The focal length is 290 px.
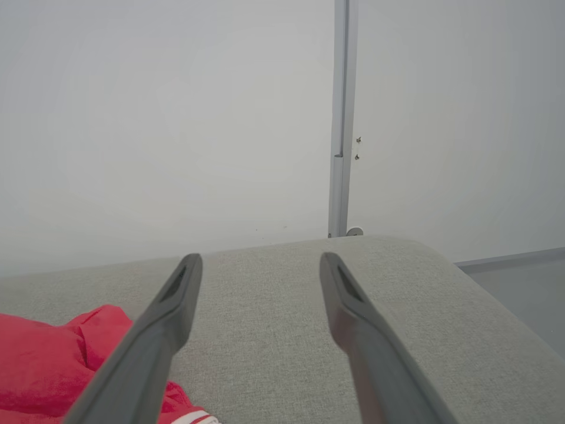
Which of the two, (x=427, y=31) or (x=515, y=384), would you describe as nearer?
(x=515, y=384)

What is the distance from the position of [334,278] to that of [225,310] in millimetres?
283

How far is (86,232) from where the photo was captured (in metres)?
0.568

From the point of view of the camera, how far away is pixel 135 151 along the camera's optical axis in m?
0.536

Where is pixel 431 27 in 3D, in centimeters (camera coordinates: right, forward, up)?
(31.2, 63.3, 38.9)

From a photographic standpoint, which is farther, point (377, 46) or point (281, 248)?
point (377, 46)

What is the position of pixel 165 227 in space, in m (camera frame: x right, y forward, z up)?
(-0.254, 0.611, -0.033)

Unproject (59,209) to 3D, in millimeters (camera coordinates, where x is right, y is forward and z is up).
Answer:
(-446, 537, 5)

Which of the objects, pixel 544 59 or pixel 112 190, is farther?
pixel 544 59

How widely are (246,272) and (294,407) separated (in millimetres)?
201

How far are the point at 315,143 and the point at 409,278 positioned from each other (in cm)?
33.8

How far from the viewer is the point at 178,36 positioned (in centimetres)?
48.6

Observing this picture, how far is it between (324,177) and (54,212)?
1.873 feet

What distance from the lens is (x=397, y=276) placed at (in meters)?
0.422

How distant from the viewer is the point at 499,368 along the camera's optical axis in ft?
0.951

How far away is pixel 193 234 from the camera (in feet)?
2.080

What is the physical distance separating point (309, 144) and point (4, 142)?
1.903ft

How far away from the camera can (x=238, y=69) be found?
1.753 feet

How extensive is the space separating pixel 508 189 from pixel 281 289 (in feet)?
2.634

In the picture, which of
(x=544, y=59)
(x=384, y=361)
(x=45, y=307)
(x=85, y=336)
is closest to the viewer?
(x=384, y=361)

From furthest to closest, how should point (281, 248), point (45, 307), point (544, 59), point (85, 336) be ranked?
1. point (544, 59)
2. point (281, 248)
3. point (45, 307)
4. point (85, 336)

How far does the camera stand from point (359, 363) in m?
0.074

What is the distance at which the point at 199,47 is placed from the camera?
50.3 centimetres
